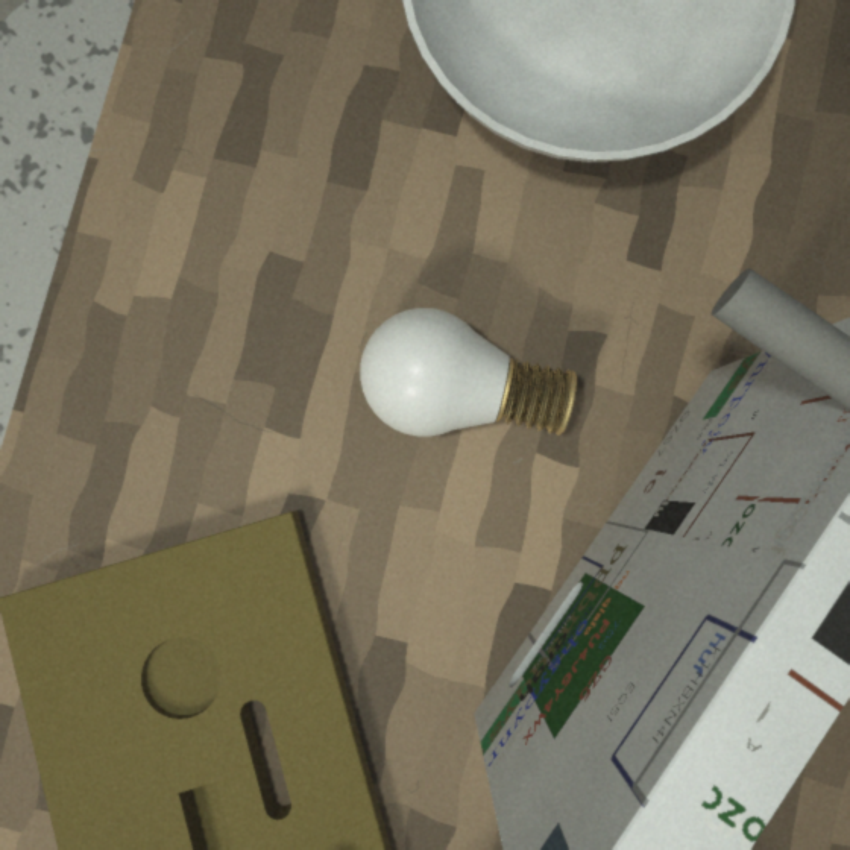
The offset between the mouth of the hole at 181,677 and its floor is 5 millimetres.
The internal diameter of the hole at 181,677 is 31 millimetres.
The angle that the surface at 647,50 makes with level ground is 4 degrees.
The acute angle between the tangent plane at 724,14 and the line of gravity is 40 degrees.
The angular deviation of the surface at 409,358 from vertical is 77 degrees.
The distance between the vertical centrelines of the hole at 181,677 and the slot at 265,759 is 45 millimetres.
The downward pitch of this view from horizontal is 85 degrees.
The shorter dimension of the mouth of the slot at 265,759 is 10 millimetres.
